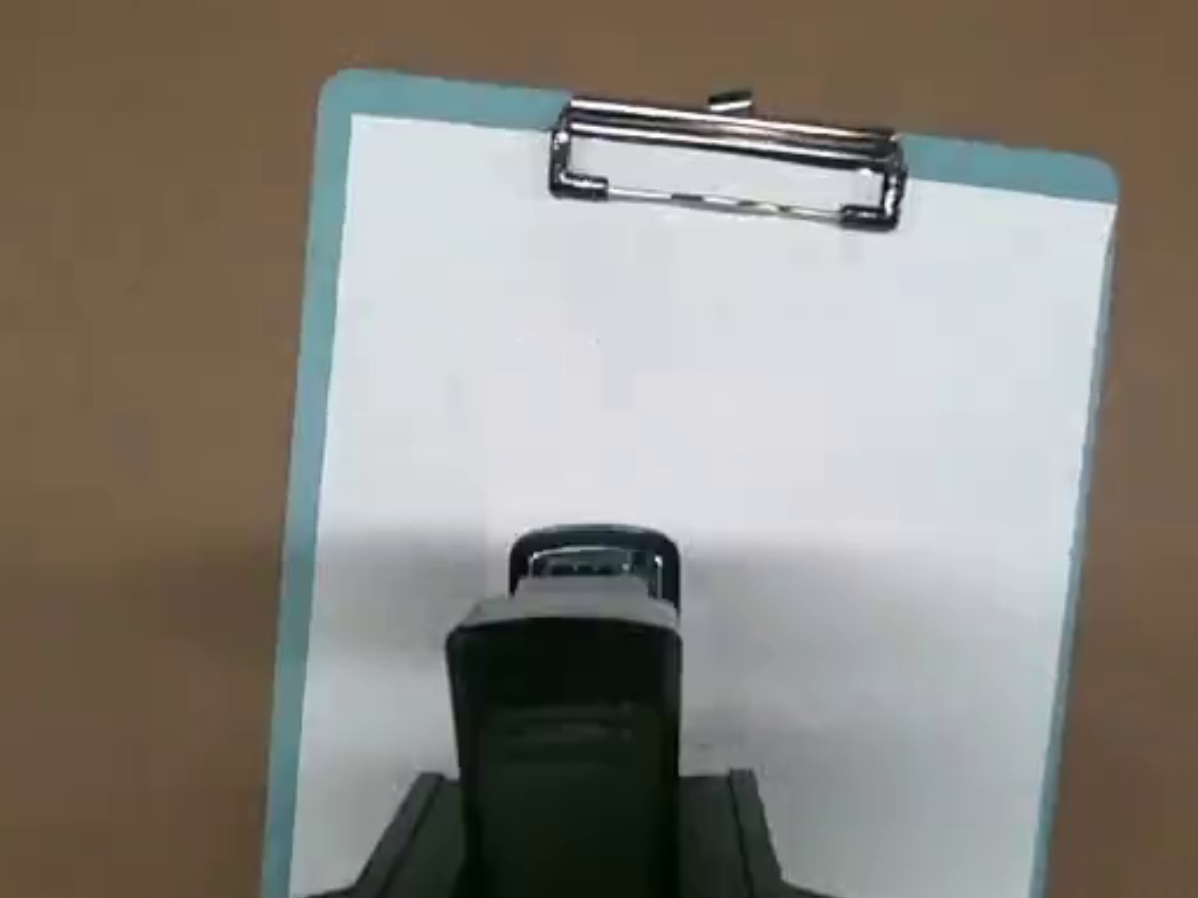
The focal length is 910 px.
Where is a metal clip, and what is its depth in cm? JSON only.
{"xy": [726, 160], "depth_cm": 24.4}
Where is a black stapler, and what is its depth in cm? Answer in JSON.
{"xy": [569, 709], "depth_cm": 11.4}
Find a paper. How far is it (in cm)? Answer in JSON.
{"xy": [822, 408], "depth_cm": 25.0}
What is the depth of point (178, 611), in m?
0.245
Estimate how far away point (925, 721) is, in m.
0.257
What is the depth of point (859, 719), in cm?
25.6
